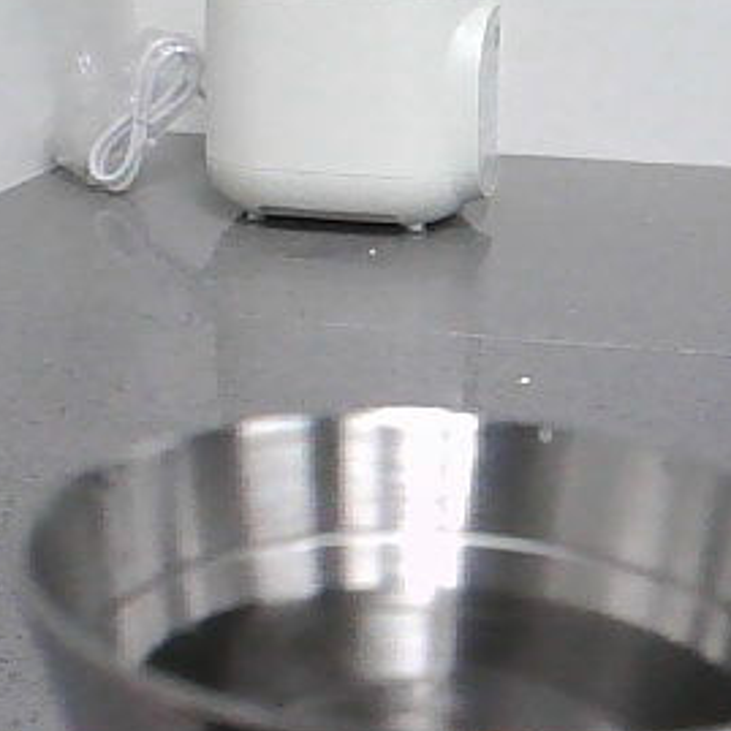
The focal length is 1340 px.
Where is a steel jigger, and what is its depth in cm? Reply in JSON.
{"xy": [463, 637], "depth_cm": 12.8}
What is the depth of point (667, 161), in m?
1.230
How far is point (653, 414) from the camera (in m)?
0.647
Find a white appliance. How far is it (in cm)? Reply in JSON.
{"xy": [351, 80], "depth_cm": 89.1}
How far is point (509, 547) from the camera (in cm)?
12.7
